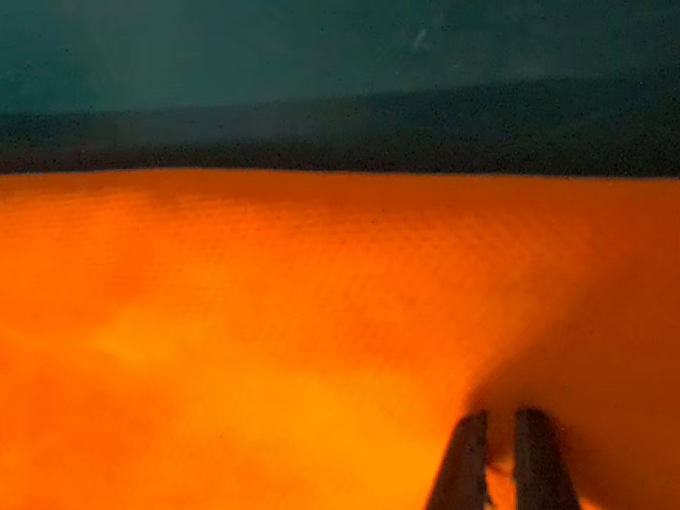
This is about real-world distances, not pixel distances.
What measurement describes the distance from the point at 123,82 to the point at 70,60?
1.3 centimetres

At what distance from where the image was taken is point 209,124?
4.40 inches

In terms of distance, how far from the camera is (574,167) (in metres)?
0.08

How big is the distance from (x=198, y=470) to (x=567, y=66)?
0.10m

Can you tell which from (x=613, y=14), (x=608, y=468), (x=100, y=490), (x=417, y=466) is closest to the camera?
(x=613, y=14)

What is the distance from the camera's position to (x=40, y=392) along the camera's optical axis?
0.16m

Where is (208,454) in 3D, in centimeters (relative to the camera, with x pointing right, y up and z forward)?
(-2.3, -3.4, 13.6)

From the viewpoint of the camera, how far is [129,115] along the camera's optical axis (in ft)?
0.40

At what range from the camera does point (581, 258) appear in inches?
3.13

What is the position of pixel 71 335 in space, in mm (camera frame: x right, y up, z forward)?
(-50, -13, 140)

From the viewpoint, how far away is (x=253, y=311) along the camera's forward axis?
114 mm

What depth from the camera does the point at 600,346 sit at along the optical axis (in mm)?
83

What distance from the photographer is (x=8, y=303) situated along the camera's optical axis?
0.15 metres

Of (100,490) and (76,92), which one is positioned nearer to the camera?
(76,92)

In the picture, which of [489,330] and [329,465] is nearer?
[489,330]

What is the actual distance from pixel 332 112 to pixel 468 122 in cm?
2.3

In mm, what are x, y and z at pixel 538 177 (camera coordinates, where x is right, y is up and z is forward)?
(28, 10, 81)

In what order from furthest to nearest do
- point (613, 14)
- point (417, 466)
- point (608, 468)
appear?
point (417, 466) > point (608, 468) > point (613, 14)

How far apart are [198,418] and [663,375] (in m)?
0.09

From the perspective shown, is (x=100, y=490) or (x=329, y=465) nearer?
(x=329, y=465)

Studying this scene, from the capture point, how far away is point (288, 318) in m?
0.11

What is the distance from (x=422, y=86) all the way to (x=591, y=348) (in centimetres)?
4.3

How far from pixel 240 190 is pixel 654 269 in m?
0.07
